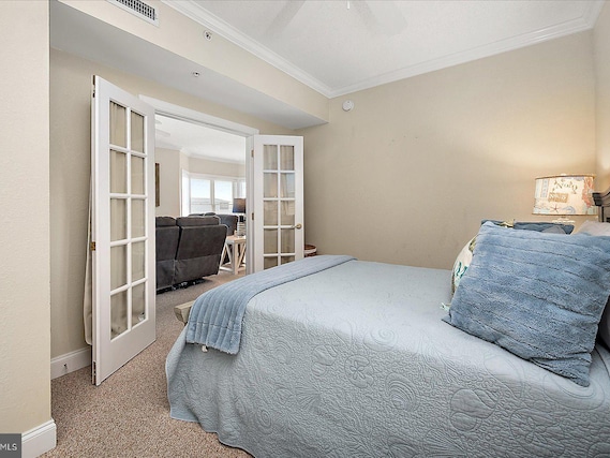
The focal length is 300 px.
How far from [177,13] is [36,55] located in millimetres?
1173

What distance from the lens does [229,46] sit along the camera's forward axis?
2.49 metres

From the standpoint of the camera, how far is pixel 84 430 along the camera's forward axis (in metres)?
1.44

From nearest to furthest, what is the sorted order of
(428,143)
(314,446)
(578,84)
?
(314,446) < (578,84) < (428,143)

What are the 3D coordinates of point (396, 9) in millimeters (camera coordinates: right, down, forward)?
(662, -1612, 2209)

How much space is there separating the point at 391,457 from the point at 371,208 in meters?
2.79

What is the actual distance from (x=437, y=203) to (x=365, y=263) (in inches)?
50.0

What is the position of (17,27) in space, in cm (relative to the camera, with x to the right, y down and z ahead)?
(-125, -87, 122)

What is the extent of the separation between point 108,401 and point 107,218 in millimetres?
1100

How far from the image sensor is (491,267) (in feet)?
3.56

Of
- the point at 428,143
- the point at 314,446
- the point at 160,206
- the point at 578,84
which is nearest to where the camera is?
the point at 314,446

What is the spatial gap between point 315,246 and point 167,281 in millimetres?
2017

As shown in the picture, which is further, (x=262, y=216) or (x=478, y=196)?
(x=262, y=216)

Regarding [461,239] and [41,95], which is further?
[461,239]

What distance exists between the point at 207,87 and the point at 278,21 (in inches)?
33.0

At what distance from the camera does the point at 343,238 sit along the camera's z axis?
12.5 feet

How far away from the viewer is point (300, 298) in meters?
1.41

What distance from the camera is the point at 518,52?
8.97ft

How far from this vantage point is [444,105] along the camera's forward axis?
309cm

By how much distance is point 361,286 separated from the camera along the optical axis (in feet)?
5.46

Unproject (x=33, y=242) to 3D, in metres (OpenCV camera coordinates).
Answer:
(-1.23, 0.06, 1.28)

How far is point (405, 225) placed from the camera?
11.0ft

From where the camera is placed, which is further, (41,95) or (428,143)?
(428,143)
